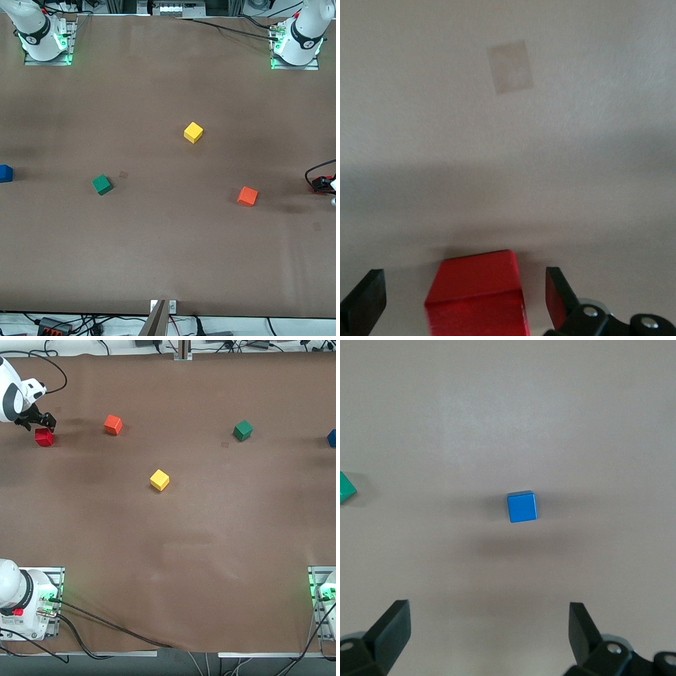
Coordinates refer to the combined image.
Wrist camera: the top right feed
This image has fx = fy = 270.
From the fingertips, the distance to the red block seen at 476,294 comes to 33 mm.
